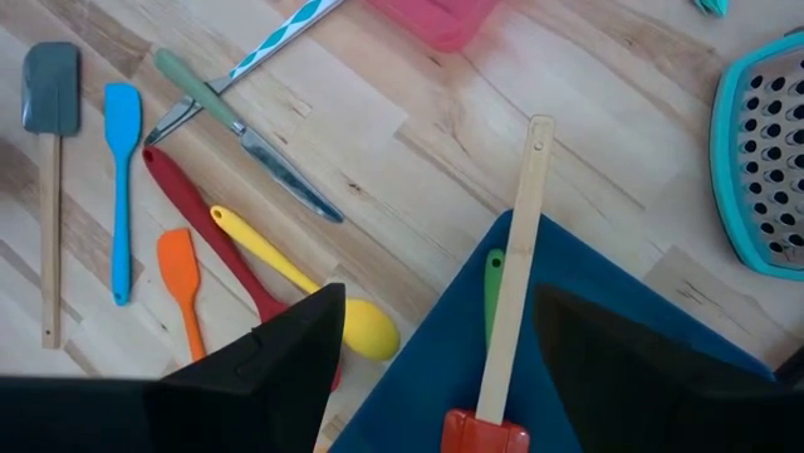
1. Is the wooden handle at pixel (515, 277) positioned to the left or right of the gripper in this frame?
right
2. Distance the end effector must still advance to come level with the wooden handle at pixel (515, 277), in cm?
13.3
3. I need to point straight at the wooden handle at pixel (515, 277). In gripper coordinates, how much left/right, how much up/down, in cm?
6.1 to the right, 6.3 down
